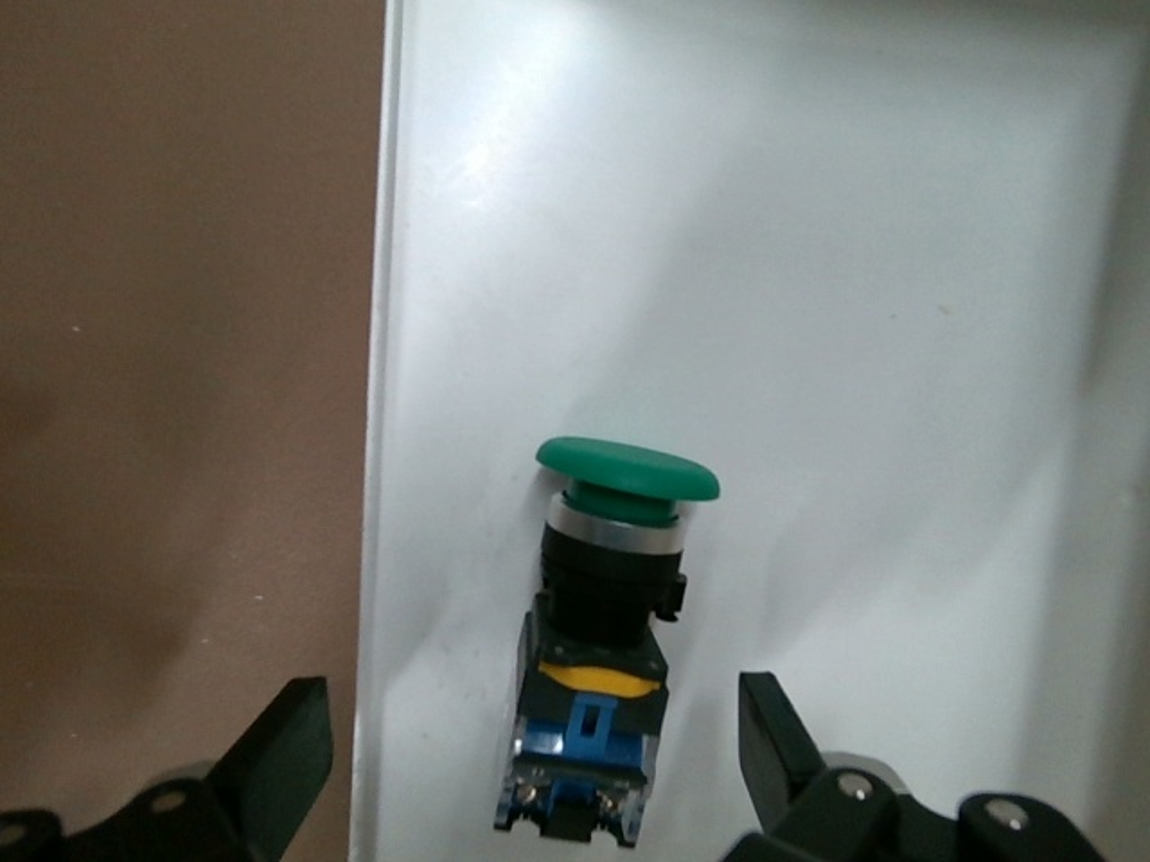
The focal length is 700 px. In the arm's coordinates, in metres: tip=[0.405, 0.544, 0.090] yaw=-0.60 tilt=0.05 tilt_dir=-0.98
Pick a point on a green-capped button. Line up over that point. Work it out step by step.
Green-capped button: pixel (610, 620)
Where the gripper would land: (533, 686)
Offset right in the picture ~ 0.016 m
Offset up in the picture ~ 0.023 m
Picture right, in the arm's axes = (cos(yaw), sin(yaw)) = (cos(-0.60), sin(-0.60)) = (0.825, -0.565)
Picture up, in the arm's axes = (-sin(yaw), cos(yaw)) = (0.565, 0.825)
Move = offset right * picture right + offset up * picture up = 0.016 * (0.825, -0.565) + 0.023 * (0.565, 0.825) = (0.026, 0.010) m
New position = tip + move = (0.405, 0.544) + (0.026, 0.010) = (0.431, 0.554) m
Length of the move = sqrt(0.026**2 + 0.010**2) = 0.028 m
Lined up before moving (within 0.02 m)? 0.028 >= 0.02, so no
